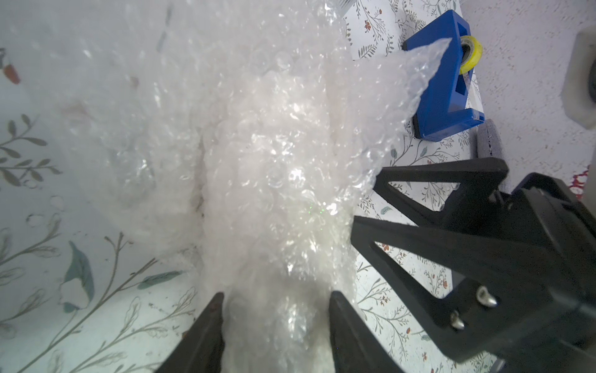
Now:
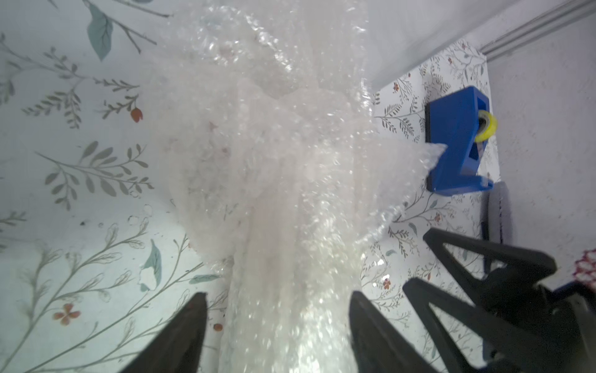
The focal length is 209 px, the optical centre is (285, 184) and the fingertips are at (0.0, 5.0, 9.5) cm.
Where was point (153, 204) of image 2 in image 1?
[64, 193]
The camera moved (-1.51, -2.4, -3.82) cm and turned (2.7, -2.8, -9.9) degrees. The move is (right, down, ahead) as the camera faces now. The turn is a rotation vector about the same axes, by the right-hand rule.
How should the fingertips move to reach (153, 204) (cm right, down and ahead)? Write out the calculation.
In image 1: (64, 193)
Lens distortion: small
Corrected for the turn = (64, 193) rotated by (-2.7, 2.8, 9.9) degrees = (86, 167)
Disparity in x = 86 - 153 = -67 px
Pixels from centre = 86 - 285 = -199 px
Depth = (focal length * move right - pixels from centre * move ahead) / disparity = (209 * (-1.51) - (-199) * (-3.82)) / (-67) = (-315.59 - 760.18) / (-67) = -1075.77 / (-67) = 16.1 cm
Right of the camera = (x - centre x) * depth / focal length = (153 - 285) * 16.1 / 209 = -10.2 cm
Down from the camera = (y - centre y) * depth / focal length = (204 - 184) * 16.1 / 209 = 1.5 cm
From the fingertips = (right, down, depth) - fingertips = (-10.2, 1.5, 16.1) - (0.0, 5.0, 9.5) = (-10.2, -3.5, 6.6) cm
Between the fingers? no
